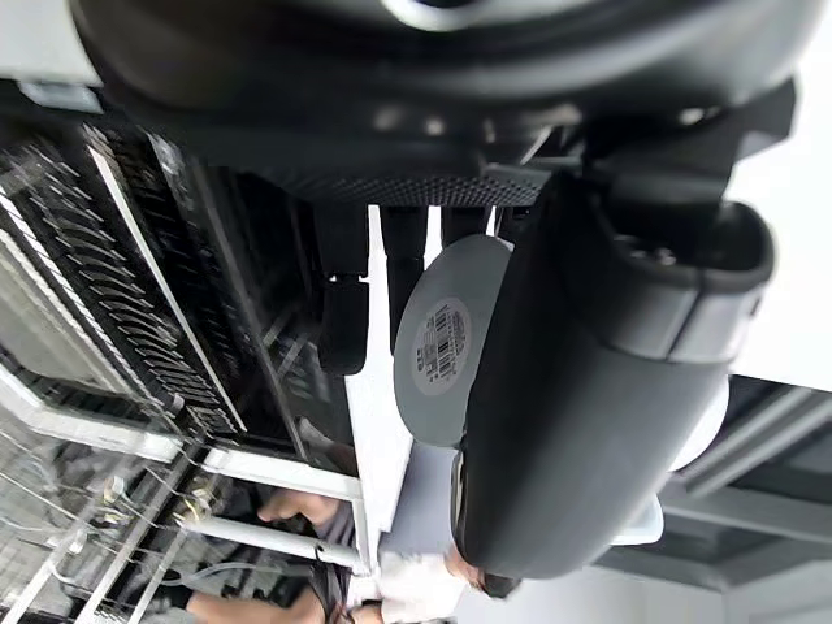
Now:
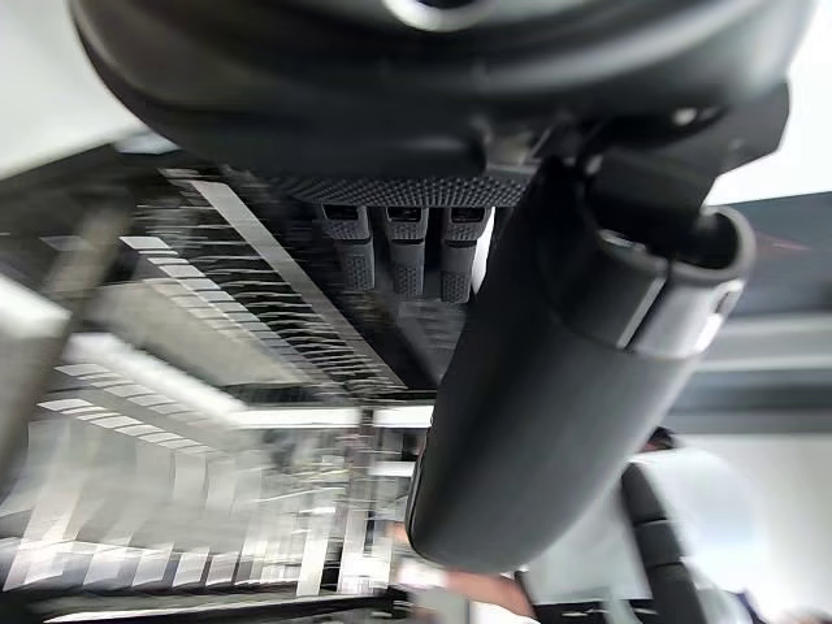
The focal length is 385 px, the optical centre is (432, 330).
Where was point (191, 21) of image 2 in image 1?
on the gripper
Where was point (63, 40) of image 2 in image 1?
out of view
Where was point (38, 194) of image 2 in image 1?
out of view
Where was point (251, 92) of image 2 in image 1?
on the gripper
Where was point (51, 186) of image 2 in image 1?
out of view
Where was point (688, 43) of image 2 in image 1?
on the gripper
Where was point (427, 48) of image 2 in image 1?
on the gripper
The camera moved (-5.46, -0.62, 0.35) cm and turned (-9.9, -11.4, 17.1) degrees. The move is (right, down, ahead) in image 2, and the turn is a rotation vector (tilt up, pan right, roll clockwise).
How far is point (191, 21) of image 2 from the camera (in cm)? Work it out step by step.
Same point in image 1: it moves with the camera, so can't triangulate
Depth ≈ 3.8 cm
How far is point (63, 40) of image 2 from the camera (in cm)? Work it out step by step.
Same point in image 1: out of view, so can't triangulate
Depth ≈ 21.2 cm
